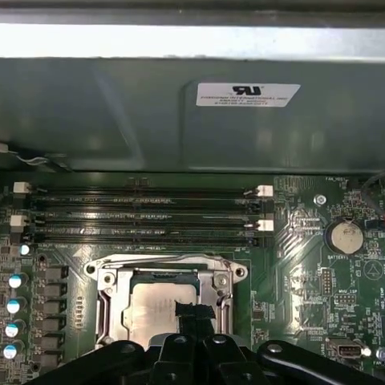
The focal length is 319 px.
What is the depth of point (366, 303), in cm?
19.9
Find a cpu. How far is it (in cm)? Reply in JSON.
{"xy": [151, 309], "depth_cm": 19.2}
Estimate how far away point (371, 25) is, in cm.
6.0
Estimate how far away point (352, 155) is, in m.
0.166
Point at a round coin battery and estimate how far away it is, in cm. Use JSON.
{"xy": [343, 237], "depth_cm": 19.8}
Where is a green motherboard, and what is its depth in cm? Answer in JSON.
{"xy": [296, 264], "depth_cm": 20.2}
